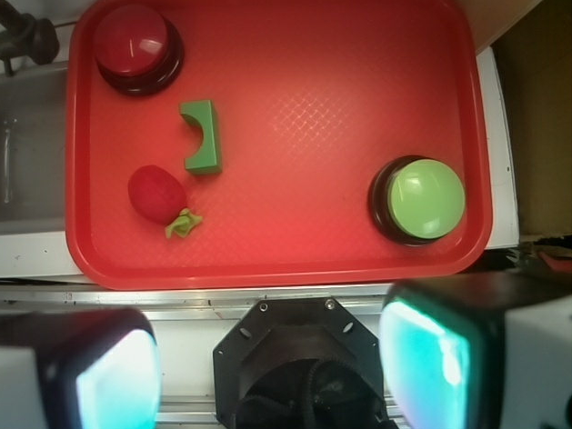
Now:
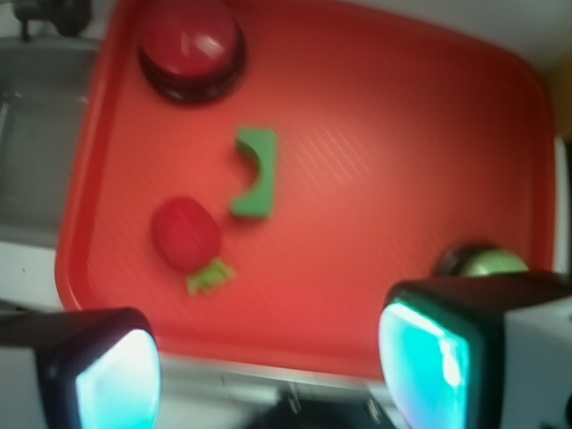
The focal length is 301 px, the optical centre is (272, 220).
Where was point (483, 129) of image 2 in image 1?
[400, 59]
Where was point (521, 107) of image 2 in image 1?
[437, 32]
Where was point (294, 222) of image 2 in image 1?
[245, 171]
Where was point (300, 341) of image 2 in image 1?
[267, 265]
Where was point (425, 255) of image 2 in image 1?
[362, 178]
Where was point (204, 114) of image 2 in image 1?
[157, 100]
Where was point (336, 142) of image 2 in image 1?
[268, 99]
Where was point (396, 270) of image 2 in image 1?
[338, 194]
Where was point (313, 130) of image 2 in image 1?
[247, 93]
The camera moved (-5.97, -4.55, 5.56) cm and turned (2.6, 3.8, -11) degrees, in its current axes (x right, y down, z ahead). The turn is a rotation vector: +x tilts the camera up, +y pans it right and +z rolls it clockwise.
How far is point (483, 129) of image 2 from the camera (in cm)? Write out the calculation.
Same point in image 1: (400, 59)
Lens distortion: too large to triangulate
Depth ≈ 28.8 cm
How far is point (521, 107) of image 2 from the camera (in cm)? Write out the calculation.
Same point in image 1: (437, 32)
Lens distortion: too large to triangulate
Depth ≈ 29.7 cm
